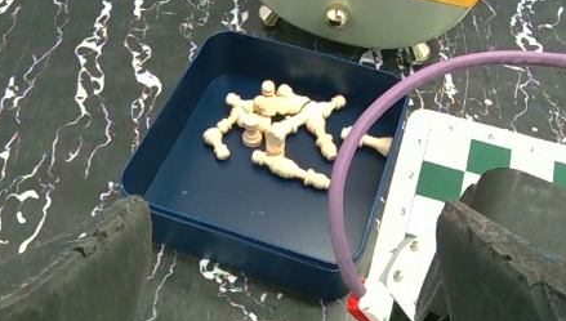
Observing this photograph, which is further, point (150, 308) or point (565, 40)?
point (565, 40)

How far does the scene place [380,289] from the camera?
28.1 centimetres

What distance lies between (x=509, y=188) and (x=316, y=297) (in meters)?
0.257

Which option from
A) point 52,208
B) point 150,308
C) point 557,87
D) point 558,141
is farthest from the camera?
point 557,87

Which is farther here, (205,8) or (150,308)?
(205,8)

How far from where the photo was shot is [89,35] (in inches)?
22.27

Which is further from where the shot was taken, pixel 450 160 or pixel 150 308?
pixel 450 160

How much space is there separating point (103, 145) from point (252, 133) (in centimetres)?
13.0

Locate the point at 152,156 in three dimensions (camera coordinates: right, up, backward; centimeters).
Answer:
(-10.4, 0.3, -45.0)

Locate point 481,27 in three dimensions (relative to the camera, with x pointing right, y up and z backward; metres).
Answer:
(0.210, 0.141, -0.579)

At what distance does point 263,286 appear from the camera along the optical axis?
418mm

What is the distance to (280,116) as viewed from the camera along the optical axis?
1.625 feet

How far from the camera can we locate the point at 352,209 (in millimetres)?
451

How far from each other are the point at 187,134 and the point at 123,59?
11.8 cm

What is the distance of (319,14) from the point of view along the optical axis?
0.514m

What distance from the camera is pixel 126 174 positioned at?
41.1cm

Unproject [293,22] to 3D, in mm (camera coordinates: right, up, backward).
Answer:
(10, 134, -536)

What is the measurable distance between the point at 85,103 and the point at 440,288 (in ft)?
1.355

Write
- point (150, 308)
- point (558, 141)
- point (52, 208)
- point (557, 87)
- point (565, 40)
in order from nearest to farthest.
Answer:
1. point (150, 308)
2. point (52, 208)
3. point (558, 141)
4. point (557, 87)
5. point (565, 40)

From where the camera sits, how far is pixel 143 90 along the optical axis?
524mm

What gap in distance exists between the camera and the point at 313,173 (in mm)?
459

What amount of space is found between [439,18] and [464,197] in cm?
32.4

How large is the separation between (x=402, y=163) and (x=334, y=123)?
2.77 inches
